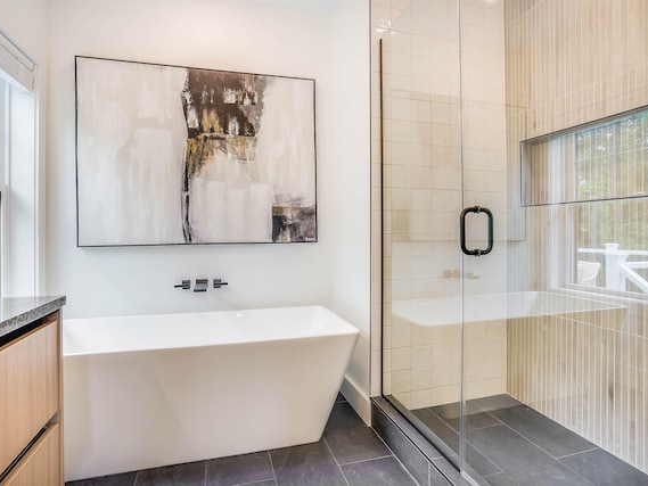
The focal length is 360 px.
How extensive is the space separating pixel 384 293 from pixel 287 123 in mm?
1397

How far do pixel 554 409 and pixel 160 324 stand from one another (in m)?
2.29

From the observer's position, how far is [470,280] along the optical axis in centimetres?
189

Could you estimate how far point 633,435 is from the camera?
160 centimetres

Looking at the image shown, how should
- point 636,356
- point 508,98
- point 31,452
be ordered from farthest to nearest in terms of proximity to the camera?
point 508,98 → point 636,356 → point 31,452

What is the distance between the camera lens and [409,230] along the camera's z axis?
2135mm

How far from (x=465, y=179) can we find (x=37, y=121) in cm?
249

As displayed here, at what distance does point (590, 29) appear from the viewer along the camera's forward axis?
1.63 meters

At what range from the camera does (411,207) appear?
2.12 metres

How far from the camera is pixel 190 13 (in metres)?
2.46

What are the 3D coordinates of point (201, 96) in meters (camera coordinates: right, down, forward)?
(-0.84, -1.00, 2.44)

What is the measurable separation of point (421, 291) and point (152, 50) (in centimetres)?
236

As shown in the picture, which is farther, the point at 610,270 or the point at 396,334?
the point at 396,334

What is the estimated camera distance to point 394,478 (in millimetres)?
1685

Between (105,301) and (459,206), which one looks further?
(105,301)

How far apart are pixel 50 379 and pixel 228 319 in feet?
4.13

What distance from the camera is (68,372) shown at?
1517 millimetres

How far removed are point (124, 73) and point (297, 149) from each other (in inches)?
48.1

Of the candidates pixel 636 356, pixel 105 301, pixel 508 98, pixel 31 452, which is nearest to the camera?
pixel 31 452

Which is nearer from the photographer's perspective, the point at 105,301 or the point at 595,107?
the point at 595,107

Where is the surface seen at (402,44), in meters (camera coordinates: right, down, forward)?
(0.46, -1.15, 2.10)

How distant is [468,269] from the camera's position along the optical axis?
188 cm

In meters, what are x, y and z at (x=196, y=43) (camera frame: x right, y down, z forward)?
(-0.88, -1.38, 2.48)
